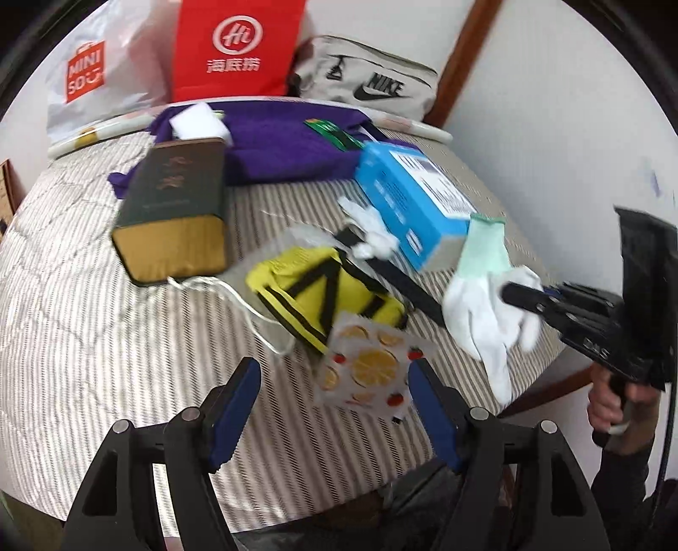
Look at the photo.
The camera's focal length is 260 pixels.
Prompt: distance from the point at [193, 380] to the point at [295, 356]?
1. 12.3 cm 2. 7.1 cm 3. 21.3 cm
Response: 2

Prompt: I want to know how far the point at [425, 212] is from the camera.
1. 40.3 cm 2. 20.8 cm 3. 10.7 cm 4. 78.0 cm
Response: 2

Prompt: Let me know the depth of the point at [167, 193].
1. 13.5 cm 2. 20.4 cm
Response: 1

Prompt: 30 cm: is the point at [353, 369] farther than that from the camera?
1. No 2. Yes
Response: 1

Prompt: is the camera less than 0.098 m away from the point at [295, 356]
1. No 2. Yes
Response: 1

